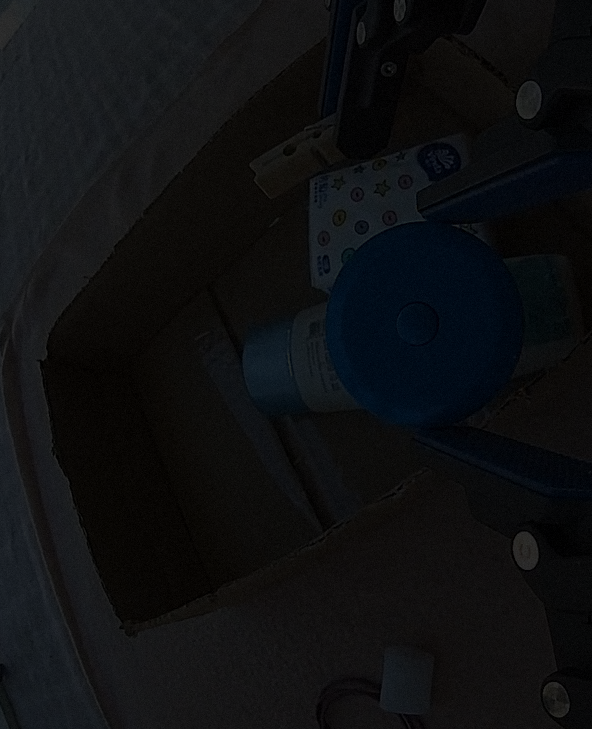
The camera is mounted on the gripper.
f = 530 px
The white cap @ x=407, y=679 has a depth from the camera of 19 centimetres.
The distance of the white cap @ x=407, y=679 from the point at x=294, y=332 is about 16 centimetres.
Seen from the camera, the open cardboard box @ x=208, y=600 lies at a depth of 18 centimetres.
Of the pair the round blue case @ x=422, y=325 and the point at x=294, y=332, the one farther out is the point at x=294, y=332.
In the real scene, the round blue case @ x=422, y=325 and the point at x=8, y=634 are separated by 48 centimetres, point to point.
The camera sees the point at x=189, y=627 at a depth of 27 centimetres.
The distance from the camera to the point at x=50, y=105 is 52 centimetres.
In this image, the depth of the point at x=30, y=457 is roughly 39 centimetres.
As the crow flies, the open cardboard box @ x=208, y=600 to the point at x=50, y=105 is 57 centimetres.
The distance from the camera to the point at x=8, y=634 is 39 centimetres.
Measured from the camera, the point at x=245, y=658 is 25 centimetres away.
